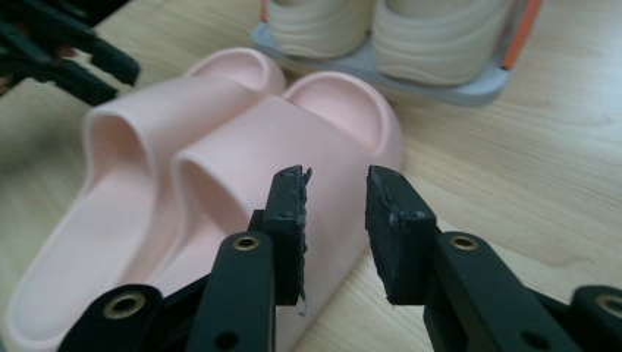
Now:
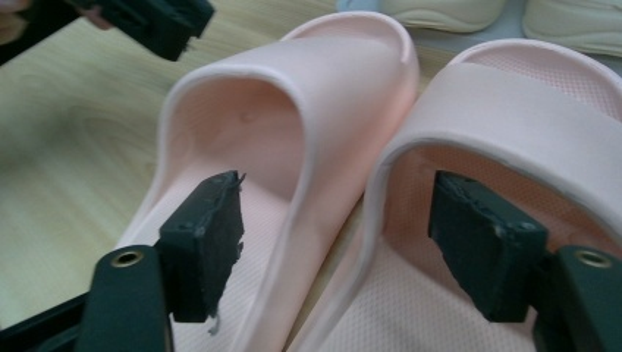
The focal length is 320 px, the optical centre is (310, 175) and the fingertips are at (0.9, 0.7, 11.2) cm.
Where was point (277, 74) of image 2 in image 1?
[127, 116]
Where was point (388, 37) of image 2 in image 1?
[259, 68]
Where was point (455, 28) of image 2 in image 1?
[317, 56]
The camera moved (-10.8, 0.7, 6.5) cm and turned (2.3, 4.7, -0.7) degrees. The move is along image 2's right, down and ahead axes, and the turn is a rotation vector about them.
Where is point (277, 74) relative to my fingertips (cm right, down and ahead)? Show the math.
Match in image 1: (127, 116)
Lens distortion: small
Corrected for the turn = (127, 116) rotated by (-2.3, -4.7, 0.7) degrees = (93, 124)
Parallax in x = 93 - 277 = -184 px
Pixels from centre = 93 - 310 = -217 px
Depth = (focal length * move right - pixels from centre * move ahead) / parallax = (320 * (-10.8) - (-217) * 6.5) / (-184) = (-3456 - (-1410.5)) / (-184) = -2045.5 / (-184) = 11.1 cm
Right of the camera = (x - centre x) * depth / focal length = (277 - 310) * 11.1 / 320 = -1.1 cm
Down from the camera = (y - centre y) * depth / focal length = (74 - 175) * 11.1 / 320 = -3.5 cm
From the fingertips = (right, down, depth) - fingertips = (-1.1, -3.5, 11.1) - (0.9, 0.7, 11.2) = (-2.0, -4.2, -0.1) cm
If I closed now, would that point be between the fingertips? no
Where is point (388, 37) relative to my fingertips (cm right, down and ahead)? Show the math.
Match in image 1: (259, 68)
Lens distortion: small
Corrected for the turn = (259, 68) rotated by (-2.3, -4.7, 0.7) degrees = (234, 80)
Parallax in x = 234 - 388 = -154 px
Pixels from centre = 234 - 310 = -76 px
Depth = (focal length * move right - pixels from centre * move ahead) / parallax = (320 * (-10.8) - (-76) * 6.5) / (-154) = (-3456 - (-494)) / (-154) = -2962 / (-154) = 19.2 cm
Right of the camera = (x - centre x) * depth / focal length = (388 - 310) * 19.2 / 320 = 4.7 cm
Down from the camera = (y - centre y) * depth / focal length = (37 - 175) * 19.2 / 320 = -8.3 cm
From the fingertips = (right, down, depth) - fingertips = (4.7, -8.3, 19.2) - (0.9, 0.7, 11.2) = (3.8, -9.0, 8.0) cm
If I closed now, would that point be between the fingertips? no
